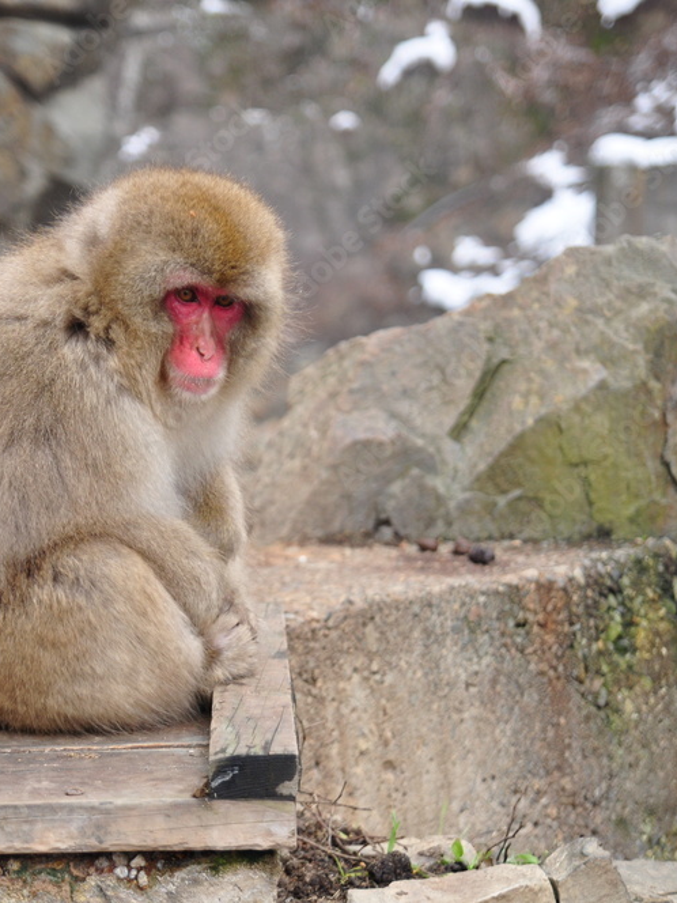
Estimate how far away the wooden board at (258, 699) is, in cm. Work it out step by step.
Opposite edges: (263, 604), (262, 799)
Physical span ≈ 34.5 cm
Span in pixels = √((263 − 262)² + (799 − 604)²) = 195 px
Focal length ≈ 1220 px
Distance = focal length × physical span / span in pixels = 1220 × 34.5 / 195 = 215.8 cm
